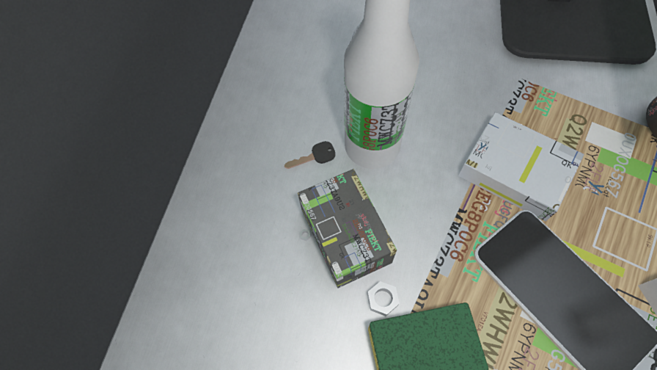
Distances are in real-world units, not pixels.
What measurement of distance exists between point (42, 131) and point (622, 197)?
0.553m

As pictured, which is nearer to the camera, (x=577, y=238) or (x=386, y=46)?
(x=386, y=46)

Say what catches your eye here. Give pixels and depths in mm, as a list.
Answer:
- box [347, 227]: 400 mm
- nut [390, 291]: 409 mm
- key [317, 155]: 480 mm

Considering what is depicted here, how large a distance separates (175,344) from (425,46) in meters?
0.421

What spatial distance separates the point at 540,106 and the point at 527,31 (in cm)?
9.8

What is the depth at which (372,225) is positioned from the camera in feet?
1.312

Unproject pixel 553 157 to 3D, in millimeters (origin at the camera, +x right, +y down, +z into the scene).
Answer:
(220, -27, 440)

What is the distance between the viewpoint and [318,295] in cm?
42.3

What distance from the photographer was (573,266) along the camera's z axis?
41.6 cm

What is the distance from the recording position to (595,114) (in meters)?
0.491

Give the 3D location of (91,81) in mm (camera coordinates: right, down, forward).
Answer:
(-237, -104, 452)

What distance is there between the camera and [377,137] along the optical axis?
0.416 m

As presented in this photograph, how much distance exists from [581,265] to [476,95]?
8.21 inches

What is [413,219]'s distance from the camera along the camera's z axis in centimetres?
45.0

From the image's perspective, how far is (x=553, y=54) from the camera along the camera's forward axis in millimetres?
516

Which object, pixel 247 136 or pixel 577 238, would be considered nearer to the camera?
pixel 577 238

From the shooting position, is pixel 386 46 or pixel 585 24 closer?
pixel 386 46

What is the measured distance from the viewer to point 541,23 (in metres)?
0.534
